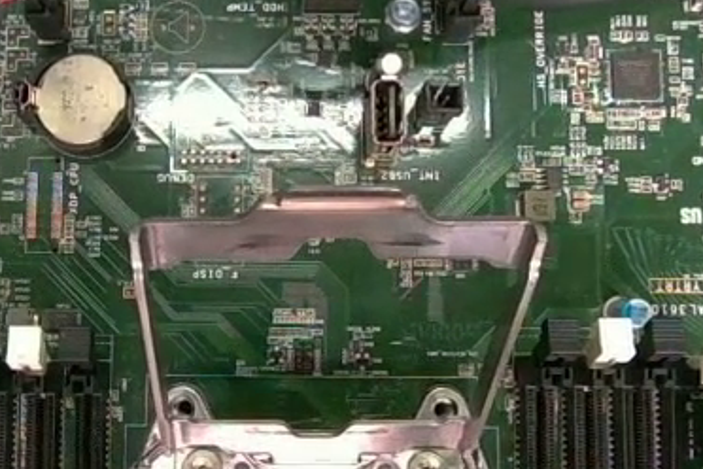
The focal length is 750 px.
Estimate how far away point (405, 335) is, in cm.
16.2
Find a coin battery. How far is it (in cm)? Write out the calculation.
Location: (84, 101)
Edges: (47, 70), (122, 145)
Apparent span = sqrt((122 - 47)^2 + (145 - 70)^2) = 106 px
Real span ≈ 2.2 cm
Depth = focal length * real span / apparent span = 750 * 2.2 / 106 = 15.6 cm
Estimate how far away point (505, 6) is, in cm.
16.7
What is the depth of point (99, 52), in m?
0.167
